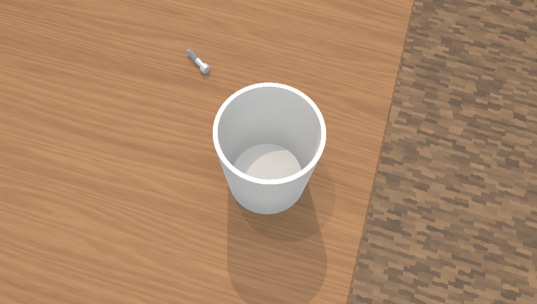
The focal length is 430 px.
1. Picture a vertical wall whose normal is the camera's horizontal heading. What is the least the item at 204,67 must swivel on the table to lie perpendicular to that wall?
44 degrees
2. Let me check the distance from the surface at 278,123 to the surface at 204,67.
9.3 centimetres
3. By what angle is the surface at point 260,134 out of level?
87 degrees
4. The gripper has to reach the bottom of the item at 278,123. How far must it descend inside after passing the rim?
7.6 centimetres
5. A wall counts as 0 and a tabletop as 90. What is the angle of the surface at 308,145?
3 degrees
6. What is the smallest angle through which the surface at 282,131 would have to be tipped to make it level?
87 degrees
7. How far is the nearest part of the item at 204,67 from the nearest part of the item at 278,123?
7.6 centimetres
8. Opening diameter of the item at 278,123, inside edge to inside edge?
6.2 centimetres
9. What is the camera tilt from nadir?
24 degrees
